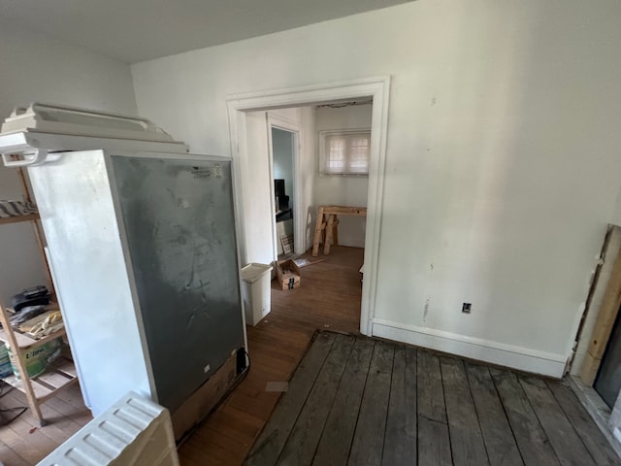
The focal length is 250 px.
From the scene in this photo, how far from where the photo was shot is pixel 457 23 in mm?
1479

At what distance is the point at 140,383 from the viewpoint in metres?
1.14

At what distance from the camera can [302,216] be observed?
415cm

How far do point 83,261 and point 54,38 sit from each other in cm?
202

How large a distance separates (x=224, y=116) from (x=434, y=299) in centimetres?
231

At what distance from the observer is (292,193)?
4309 mm

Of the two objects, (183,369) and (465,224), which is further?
(465,224)

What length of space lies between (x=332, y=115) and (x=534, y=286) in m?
3.56

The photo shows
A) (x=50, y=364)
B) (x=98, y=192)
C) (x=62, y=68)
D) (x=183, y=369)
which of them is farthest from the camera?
(x=62, y=68)

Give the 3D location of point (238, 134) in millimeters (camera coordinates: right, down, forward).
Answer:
(-645, -879, 2248)

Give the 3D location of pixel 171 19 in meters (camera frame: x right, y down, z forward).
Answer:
(-0.93, -1.42, 1.68)

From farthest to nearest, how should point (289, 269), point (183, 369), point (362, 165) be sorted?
point (362, 165), point (289, 269), point (183, 369)

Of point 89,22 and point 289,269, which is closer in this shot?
point 89,22

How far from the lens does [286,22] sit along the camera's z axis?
1.74 metres

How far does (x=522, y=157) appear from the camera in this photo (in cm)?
153

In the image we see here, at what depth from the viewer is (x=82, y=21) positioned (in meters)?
1.69

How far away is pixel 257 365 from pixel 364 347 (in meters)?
0.85

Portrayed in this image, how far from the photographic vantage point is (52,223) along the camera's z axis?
111 cm

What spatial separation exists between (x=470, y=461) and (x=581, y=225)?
1.47 meters

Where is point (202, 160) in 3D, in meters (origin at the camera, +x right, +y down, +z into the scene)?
(-0.55, -0.37, 1.29)

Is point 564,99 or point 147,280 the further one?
point 564,99

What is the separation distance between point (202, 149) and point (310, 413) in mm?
2319

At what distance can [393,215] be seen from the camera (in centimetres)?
188
